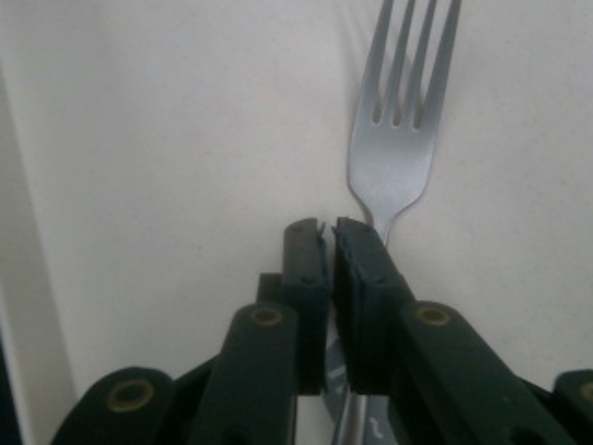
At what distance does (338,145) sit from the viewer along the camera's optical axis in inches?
4.80

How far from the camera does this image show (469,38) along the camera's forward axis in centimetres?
12.4

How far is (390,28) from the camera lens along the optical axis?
126mm

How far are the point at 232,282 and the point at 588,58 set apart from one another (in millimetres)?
125

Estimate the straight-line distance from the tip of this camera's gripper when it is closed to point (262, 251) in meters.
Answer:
0.019

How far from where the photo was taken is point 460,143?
0.119 metres

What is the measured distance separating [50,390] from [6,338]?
19 mm

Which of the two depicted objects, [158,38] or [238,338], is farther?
[158,38]

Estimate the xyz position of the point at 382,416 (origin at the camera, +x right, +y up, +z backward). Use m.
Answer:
(0.019, -0.043, -0.089)

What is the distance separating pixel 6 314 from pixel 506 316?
0.453ft

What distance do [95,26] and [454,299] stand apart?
14.4cm

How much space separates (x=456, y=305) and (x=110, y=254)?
10.3 cm

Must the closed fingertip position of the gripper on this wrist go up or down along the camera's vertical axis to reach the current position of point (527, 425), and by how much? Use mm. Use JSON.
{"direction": "down", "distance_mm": 18}

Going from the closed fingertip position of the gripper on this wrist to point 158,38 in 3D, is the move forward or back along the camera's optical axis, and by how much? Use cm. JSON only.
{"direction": "forward", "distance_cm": 1.9}

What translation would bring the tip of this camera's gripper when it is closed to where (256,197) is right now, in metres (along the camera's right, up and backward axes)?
(-0.019, 0.014, -0.009)

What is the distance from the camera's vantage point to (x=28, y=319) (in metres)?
0.114

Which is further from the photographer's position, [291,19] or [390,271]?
[291,19]

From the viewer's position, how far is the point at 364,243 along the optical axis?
8.6 cm

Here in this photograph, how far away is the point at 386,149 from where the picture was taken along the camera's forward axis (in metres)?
0.120

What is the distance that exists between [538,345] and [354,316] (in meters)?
0.066

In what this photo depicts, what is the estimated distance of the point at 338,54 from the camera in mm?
126

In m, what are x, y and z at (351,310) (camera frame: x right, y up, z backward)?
(0.010, -0.017, -0.077)

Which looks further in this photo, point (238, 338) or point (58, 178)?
point (58, 178)

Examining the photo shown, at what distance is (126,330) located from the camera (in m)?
0.119

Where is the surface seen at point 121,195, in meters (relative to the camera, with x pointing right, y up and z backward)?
(-0.055, 0.008, -0.125)
